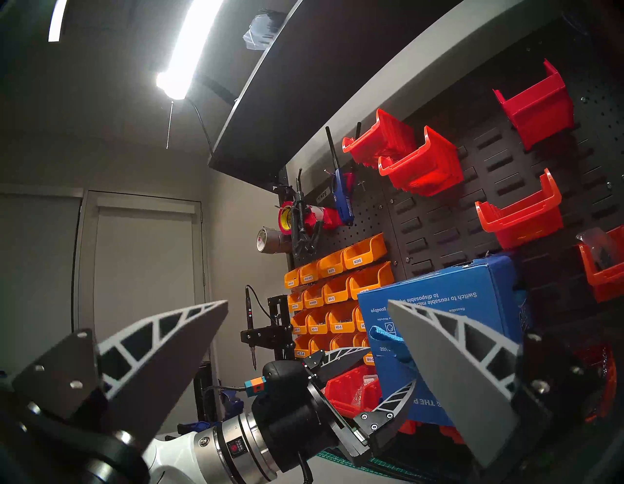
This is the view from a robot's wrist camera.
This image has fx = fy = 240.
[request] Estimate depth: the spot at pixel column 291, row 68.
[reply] Around 22.5 in.
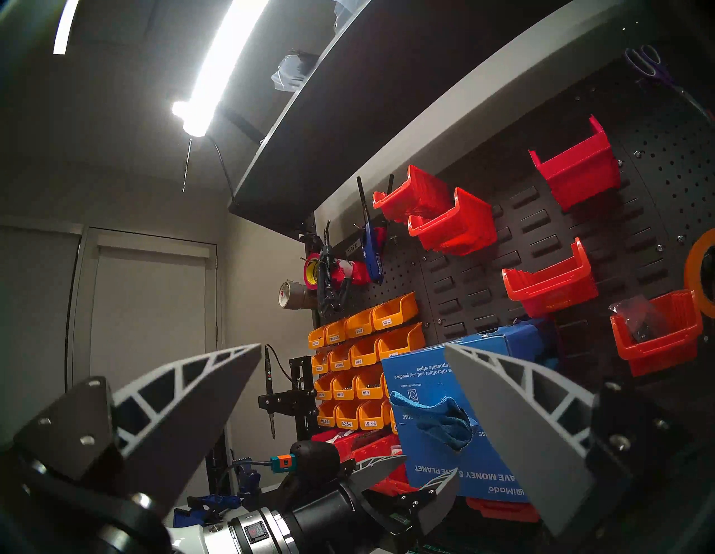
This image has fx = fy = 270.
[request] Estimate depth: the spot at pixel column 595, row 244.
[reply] Around 15.0 in.
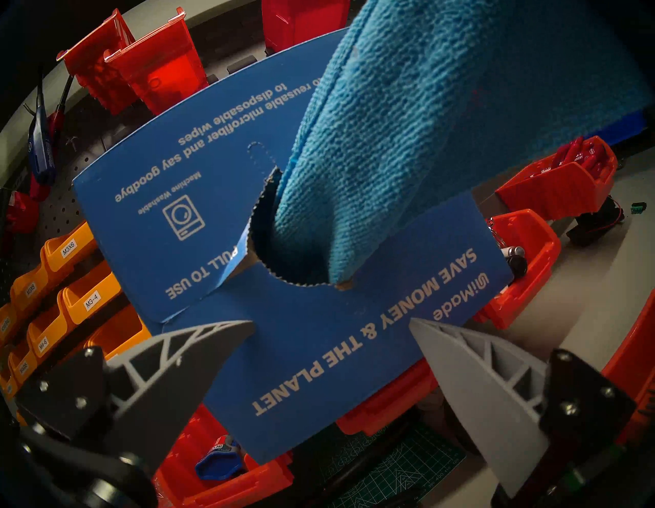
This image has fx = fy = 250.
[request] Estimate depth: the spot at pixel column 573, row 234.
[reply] Around 14.2 in.
